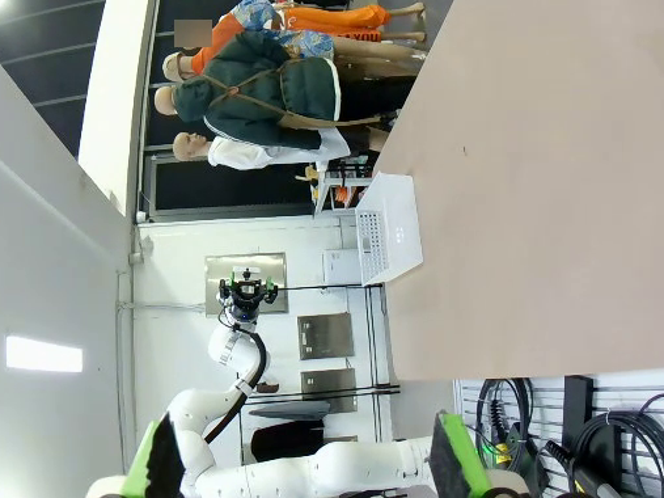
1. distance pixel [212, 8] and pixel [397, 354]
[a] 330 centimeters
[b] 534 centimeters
b
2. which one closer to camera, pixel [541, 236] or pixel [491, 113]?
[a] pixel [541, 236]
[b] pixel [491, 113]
a
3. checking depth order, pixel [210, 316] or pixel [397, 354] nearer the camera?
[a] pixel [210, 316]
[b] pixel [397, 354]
b
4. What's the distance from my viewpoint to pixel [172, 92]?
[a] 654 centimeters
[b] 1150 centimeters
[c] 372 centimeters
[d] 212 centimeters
d
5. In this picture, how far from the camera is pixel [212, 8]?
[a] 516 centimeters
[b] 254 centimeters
a
